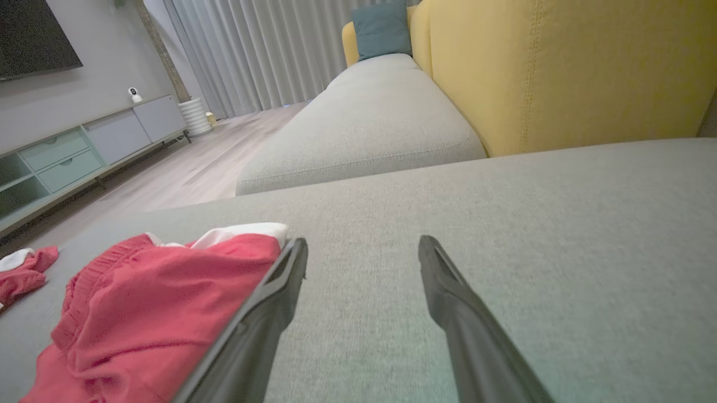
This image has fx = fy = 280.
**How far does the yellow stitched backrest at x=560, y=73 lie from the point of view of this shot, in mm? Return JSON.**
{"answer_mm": 385}

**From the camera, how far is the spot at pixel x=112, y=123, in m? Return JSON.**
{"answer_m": 2.043}

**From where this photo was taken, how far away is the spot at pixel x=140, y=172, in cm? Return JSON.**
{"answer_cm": 227.4}

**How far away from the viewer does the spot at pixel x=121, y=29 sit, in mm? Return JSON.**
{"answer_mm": 2468}

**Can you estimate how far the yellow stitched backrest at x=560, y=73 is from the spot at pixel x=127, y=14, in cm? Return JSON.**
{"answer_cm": 378.2}

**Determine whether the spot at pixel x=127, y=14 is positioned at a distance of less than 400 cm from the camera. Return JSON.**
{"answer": true}

